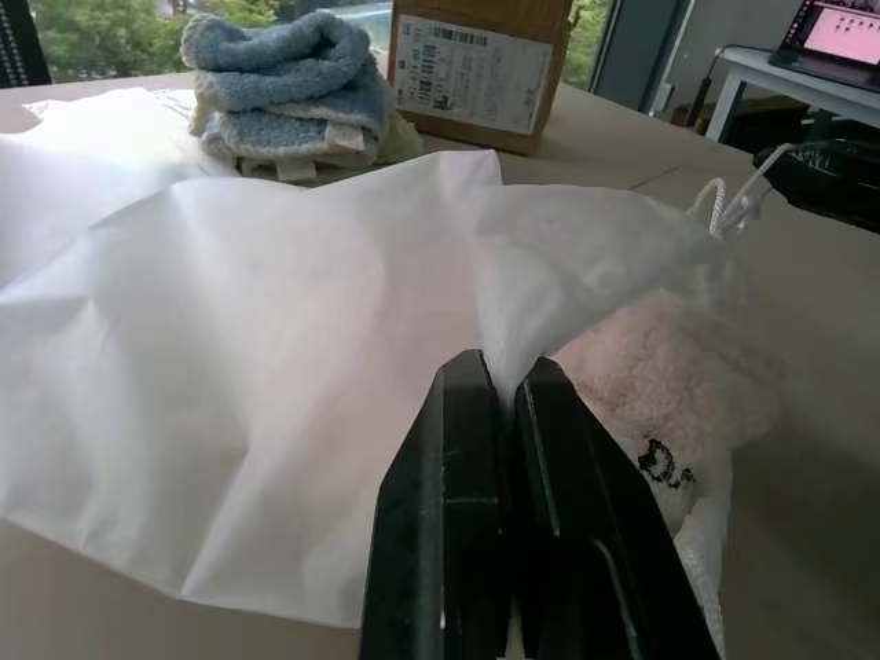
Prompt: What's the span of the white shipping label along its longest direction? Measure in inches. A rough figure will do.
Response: 5 inches

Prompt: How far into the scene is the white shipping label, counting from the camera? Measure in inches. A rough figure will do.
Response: 17 inches

